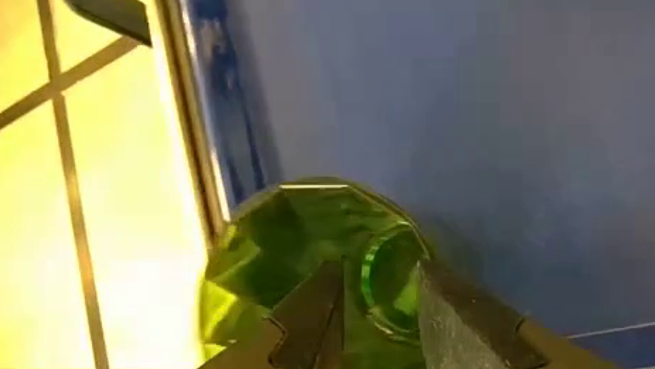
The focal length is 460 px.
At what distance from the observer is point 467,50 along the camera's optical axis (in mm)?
235

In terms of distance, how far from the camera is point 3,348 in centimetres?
186.1

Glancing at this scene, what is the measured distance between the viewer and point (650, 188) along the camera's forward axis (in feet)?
0.617

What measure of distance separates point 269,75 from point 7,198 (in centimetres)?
206.8

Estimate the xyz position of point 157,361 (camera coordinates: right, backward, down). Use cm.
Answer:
(-54.6, -146.9, 57.1)

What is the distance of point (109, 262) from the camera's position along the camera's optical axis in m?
1.604

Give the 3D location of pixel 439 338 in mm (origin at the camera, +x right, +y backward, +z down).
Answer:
(22, -88, 30)

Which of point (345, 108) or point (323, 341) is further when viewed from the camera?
point (345, 108)

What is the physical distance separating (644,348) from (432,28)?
0.181 metres

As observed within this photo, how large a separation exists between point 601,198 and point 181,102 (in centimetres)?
25.1

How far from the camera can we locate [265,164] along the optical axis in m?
0.287

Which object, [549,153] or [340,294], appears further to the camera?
[549,153]

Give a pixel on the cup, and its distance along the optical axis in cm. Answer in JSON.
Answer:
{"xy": [287, 243], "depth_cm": 15.6}

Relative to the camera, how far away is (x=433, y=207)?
0.235 meters

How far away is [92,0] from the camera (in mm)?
353

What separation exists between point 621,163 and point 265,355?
194 millimetres

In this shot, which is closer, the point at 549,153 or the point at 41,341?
the point at 549,153

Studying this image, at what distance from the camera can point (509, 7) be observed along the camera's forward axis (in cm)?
22.7
